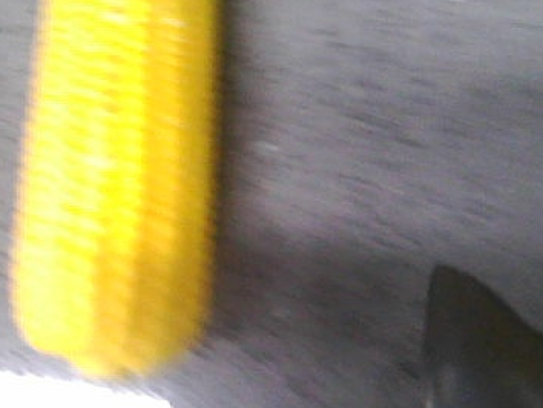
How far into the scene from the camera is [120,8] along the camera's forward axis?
0.19 m

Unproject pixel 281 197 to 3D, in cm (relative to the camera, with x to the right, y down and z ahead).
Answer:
(0.3, -0.2, 22.3)

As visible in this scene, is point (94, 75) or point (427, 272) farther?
point (427, 272)

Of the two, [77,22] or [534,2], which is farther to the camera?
[534,2]

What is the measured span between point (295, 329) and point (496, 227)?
62mm

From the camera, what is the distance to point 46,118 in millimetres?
185

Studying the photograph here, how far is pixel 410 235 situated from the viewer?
0.22 m

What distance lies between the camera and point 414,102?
22.3cm

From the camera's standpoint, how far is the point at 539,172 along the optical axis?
218 millimetres

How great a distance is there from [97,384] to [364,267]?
84 millimetres

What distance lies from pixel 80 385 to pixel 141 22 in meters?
0.11

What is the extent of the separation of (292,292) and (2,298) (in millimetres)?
88

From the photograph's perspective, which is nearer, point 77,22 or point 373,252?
point 77,22

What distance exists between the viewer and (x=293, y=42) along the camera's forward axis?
0.23 meters

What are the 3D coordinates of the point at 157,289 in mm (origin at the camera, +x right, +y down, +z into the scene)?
(-28, 21, 184)

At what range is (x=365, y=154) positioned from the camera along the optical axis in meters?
0.22

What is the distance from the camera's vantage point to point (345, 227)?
0.22m

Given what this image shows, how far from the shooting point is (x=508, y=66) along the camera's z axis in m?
0.22

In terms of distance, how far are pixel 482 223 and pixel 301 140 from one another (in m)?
0.06

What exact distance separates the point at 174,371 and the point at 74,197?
0.220 feet

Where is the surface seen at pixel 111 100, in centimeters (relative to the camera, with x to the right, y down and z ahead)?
(-3.9, -2.5, 18.2)
